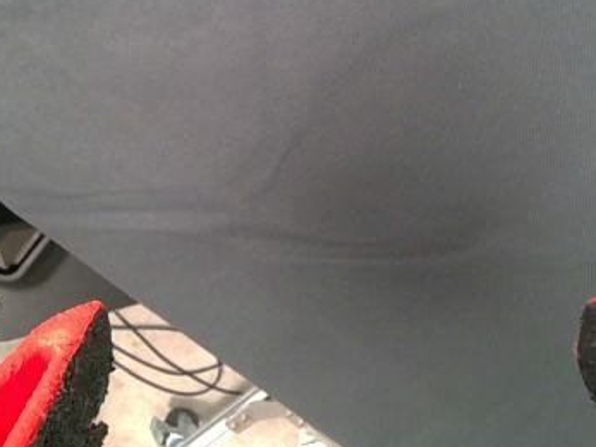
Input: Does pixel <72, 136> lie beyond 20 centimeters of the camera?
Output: Yep
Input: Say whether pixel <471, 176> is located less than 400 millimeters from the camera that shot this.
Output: Yep
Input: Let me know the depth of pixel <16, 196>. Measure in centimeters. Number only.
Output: 26.2
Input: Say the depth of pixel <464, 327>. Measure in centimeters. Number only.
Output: 27.6
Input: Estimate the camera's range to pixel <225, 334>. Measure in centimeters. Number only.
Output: 28.6
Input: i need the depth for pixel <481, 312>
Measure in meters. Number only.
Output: 0.273
